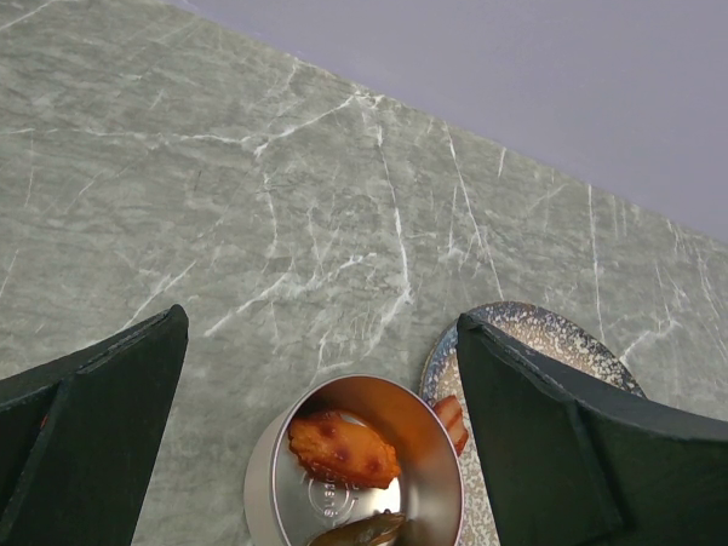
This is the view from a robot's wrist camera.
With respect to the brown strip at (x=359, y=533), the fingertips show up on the left side of the frame.
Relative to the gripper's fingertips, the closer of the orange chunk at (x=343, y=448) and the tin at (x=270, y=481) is the tin.
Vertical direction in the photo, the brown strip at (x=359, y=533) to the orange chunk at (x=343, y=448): up.
